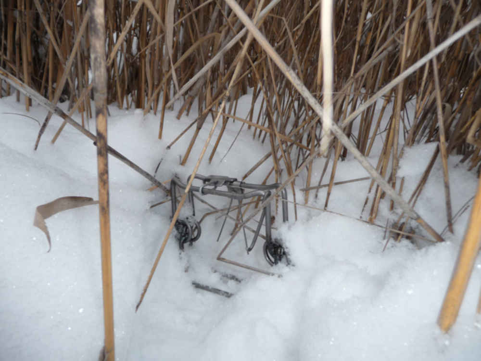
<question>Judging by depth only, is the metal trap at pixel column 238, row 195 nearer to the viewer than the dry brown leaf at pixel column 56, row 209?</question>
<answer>Nope.</answer>
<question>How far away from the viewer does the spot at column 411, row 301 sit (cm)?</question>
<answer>~44.0 centimetres.</answer>
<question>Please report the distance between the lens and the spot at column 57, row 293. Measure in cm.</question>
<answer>~43.5 centimetres.</answer>
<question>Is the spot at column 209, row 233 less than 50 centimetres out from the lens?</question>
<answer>Nope.</answer>
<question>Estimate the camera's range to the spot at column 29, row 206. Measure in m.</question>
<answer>~0.462 metres.</answer>
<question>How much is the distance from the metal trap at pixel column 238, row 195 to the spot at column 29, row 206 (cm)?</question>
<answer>~20.2 centimetres.</answer>
